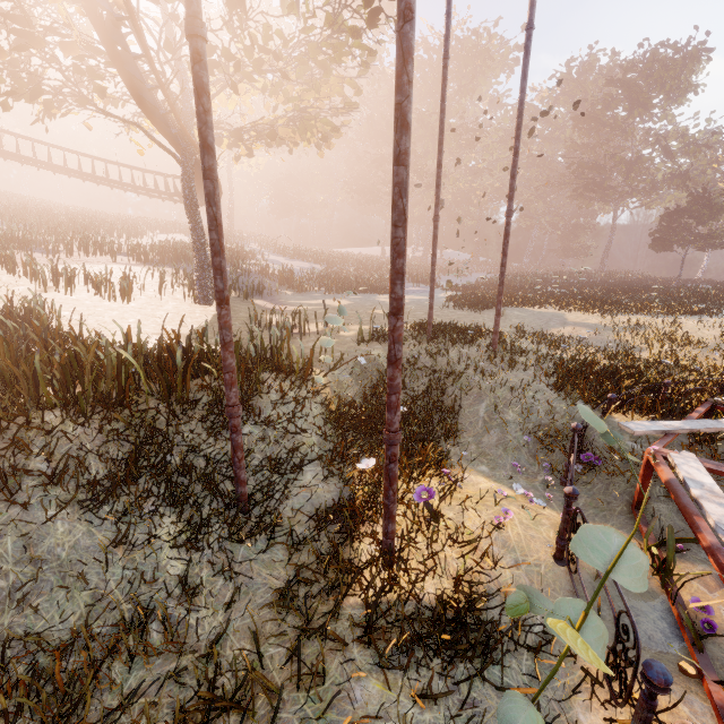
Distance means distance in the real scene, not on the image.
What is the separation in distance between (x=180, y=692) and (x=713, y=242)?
50.1 meters

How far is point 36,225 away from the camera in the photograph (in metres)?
26.4

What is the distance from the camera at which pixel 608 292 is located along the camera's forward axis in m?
25.9

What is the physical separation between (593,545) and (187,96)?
1979 centimetres

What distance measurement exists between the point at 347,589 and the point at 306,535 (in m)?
0.92

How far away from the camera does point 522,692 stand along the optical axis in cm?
296

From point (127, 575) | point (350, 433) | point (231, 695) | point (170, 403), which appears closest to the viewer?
point (231, 695)

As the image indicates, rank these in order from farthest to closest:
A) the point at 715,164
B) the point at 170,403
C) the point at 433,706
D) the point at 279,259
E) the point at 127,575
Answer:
1. the point at 715,164
2. the point at 279,259
3. the point at 170,403
4. the point at 127,575
5. the point at 433,706

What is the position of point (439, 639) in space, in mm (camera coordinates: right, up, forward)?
(707, -2532, 3301)

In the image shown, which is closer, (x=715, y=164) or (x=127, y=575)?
(x=127, y=575)

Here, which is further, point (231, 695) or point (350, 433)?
point (350, 433)

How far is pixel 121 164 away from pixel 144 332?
962 inches

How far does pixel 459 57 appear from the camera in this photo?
173 feet

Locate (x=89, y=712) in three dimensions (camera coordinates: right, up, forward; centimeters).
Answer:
(-238, -306, 317)

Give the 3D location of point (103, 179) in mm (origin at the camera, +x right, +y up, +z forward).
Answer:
(-20116, 14218, 28172)

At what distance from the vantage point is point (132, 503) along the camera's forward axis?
472 centimetres

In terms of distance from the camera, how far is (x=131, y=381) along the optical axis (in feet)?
23.6

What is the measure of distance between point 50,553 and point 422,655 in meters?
4.05

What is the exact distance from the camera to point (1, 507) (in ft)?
13.4

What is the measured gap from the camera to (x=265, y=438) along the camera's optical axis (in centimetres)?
596

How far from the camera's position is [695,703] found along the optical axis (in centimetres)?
331

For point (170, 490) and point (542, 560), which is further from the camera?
point (170, 490)

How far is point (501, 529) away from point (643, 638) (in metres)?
1.65
